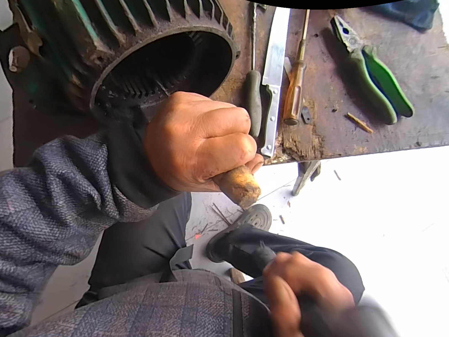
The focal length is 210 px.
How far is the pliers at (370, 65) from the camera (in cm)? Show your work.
Edges: (335, 14), (400, 118)
True size parallel to the image plane ~ 20.0 cm
Size in pixels = sqrt((400 - 335)**2 + (118 - 14)**2) = 123 px
Distance = focal length * true size / size in pixels = 210 * 20.0 / 123 = 34.1 cm
